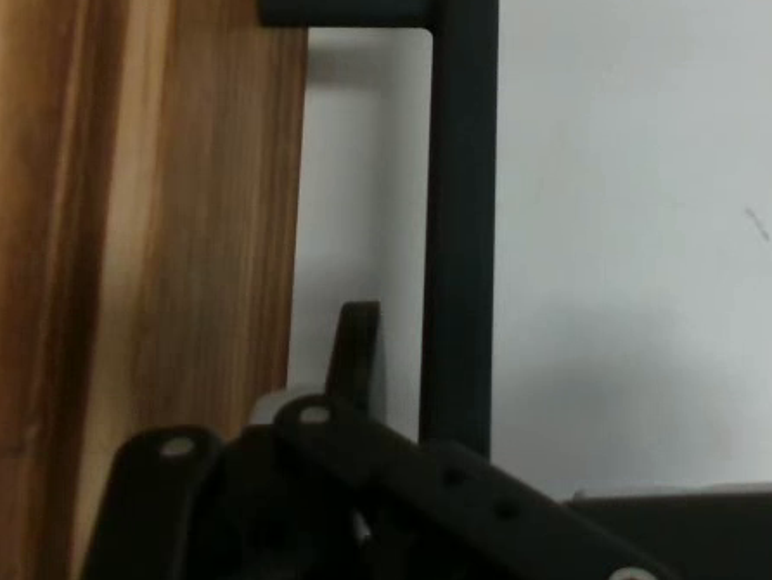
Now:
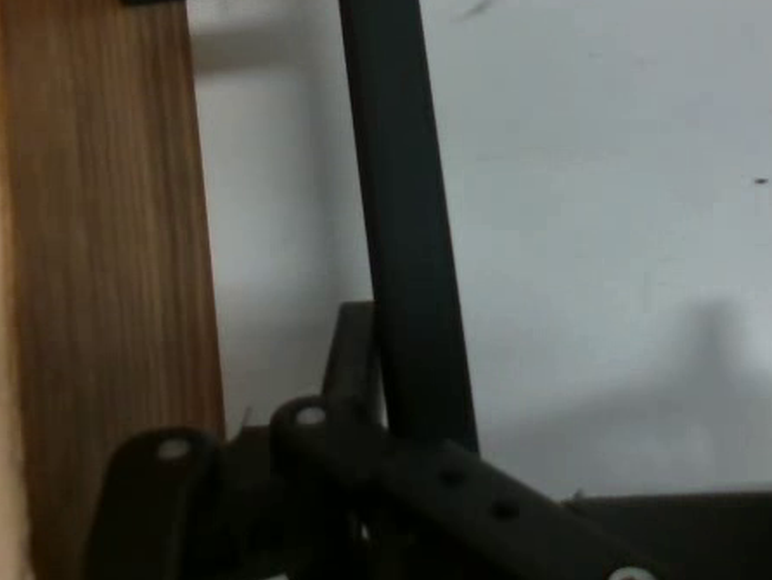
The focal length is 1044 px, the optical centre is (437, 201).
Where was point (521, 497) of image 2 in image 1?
on the gripper
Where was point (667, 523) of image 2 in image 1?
on the gripper
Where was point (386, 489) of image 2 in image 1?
on the gripper
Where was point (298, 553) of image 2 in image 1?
moved
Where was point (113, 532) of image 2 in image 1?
on the gripper
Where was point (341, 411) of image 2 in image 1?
on the gripper
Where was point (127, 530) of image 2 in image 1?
on the gripper
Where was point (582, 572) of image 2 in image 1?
on the gripper
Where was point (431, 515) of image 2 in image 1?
on the gripper
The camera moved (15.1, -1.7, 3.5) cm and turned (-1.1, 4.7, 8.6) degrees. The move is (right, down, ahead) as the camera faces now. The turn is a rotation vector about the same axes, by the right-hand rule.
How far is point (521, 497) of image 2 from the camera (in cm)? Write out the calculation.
In image 1: it moves with the camera, so can't triangulate
Estimated depth: about 11.0 cm
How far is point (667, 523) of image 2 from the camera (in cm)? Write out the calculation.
In image 1: it moves with the camera, so can't triangulate
Estimated depth: about 11.4 cm
